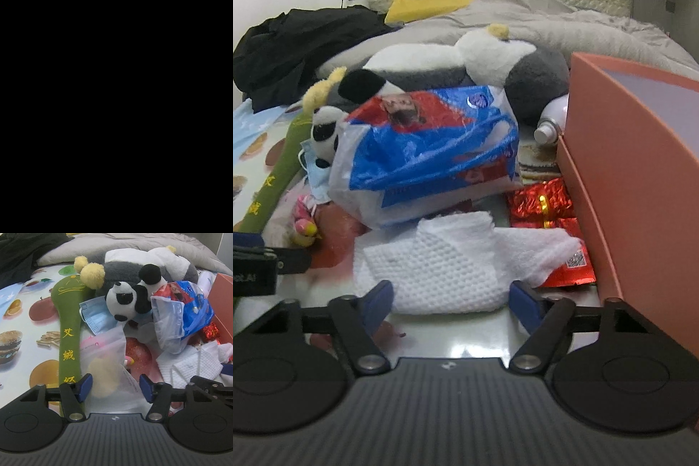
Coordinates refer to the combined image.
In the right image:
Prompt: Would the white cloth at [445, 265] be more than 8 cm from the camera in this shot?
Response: yes

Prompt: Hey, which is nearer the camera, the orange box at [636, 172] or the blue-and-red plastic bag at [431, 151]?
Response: the orange box

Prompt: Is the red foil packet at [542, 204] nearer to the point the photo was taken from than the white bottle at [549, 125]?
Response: yes

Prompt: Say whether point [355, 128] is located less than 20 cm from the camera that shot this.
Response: yes

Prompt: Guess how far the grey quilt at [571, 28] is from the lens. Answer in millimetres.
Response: roughly 418 mm

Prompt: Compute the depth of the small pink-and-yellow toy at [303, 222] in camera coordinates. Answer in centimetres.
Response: roughly 19.4 cm

